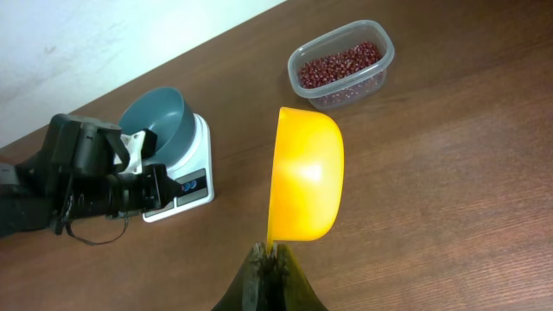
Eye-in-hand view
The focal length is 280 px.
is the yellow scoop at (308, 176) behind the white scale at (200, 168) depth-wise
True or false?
False
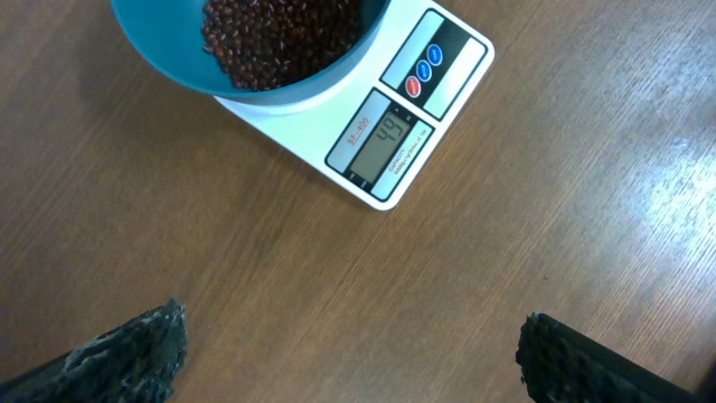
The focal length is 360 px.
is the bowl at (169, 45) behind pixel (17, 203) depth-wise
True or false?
False
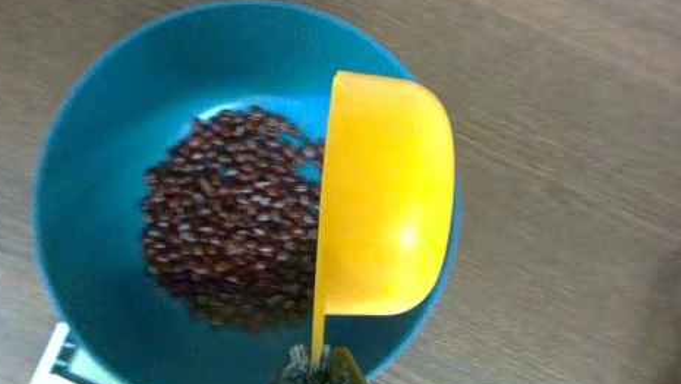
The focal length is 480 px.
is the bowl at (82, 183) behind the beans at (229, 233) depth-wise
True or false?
False
